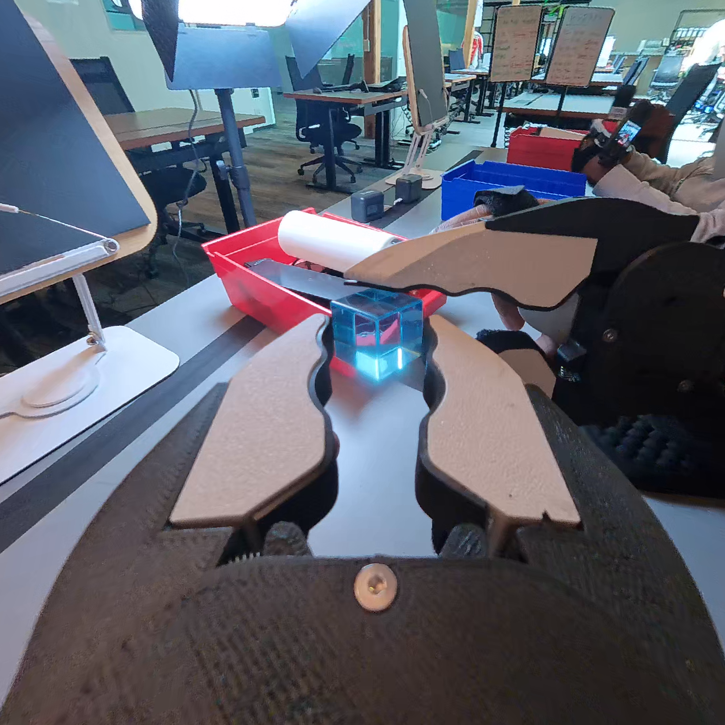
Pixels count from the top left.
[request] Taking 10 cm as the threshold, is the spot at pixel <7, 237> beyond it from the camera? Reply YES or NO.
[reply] YES
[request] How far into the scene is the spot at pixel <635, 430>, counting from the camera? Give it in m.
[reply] It's 0.354 m away.
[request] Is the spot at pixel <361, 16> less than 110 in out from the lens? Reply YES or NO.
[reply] NO
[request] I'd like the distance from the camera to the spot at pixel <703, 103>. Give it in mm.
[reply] Somewhere near 4029 mm.
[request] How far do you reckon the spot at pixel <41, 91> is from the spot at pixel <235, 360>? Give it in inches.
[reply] Estimated: 12.7 in.
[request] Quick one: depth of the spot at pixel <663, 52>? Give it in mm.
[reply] I'd say 4071 mm.
